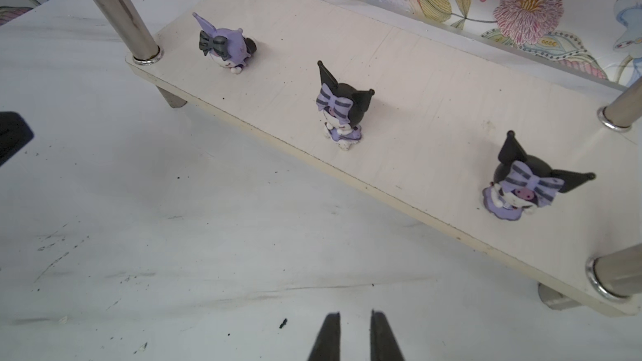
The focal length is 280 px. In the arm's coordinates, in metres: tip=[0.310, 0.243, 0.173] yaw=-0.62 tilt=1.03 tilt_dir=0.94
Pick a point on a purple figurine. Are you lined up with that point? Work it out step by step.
Purple figurine: pixel (229, 48)
Going straight down, the gripper lands at: (344, 343)
Offset right in the image: about -0.111 m
Offset up in the image: about 0.219 m
Image right, in the arm's axes = (cos(yaw), sin(yaw)) = (cos(-0.62), sin(-0.62)) = (0.814, -0.581)
Image up, in the arm's axes = (-sin(yaw), cos(yaw)) = (0.581, 0.814)
Move = offset right * image right + offset up * image up = -0.111 * (0.814, -0.581) + 0.219 * (0.581, 0.814) = (0.037, 0.243) m
Target = tip + move = (0.310, 0.243) + (0.037, 0.243) = (0.347, 0.486) m
Length of the move = sqrt(0.037^2 + 0.243^2) = 0.246 m
Lined up (within 0.02 m)? 0.246 >= 0.02, so no
